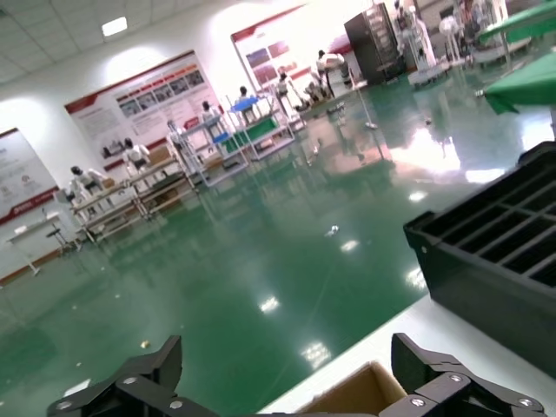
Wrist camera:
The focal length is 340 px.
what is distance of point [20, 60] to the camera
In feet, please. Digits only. 18.8
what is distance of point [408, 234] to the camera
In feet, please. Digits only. 1.9
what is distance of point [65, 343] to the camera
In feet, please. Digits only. 10.0
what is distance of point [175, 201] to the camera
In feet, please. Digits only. 20.9
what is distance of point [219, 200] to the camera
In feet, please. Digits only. 16.8
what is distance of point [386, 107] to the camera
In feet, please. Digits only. 18.6
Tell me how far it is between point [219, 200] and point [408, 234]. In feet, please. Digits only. 15.4
